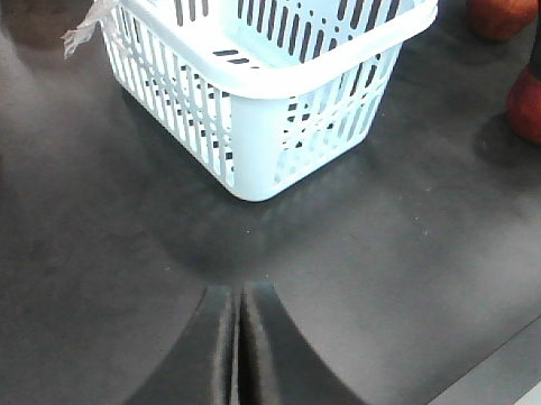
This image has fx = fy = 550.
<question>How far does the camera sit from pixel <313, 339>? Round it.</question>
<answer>Close to 39 cm.</answer>
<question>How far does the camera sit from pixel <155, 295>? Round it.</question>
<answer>Close to 40 cm.</answer>
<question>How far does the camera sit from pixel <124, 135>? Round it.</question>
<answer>Close to 50 cm.</answer>
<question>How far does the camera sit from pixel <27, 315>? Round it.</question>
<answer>Close to 38 cm.</answer>
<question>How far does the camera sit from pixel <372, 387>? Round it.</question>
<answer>Close to 37 cm.</answer>
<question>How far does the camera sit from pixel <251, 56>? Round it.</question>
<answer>Close to 58 cm.</answer>
